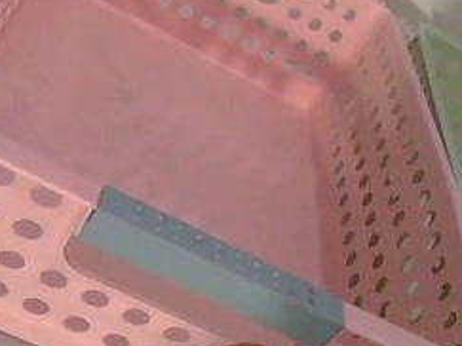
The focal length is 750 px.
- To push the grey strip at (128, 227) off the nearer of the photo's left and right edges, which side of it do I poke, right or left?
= right
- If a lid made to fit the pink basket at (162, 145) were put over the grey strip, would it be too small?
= no
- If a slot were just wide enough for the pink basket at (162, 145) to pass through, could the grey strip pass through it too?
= yes
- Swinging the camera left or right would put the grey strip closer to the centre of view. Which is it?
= left
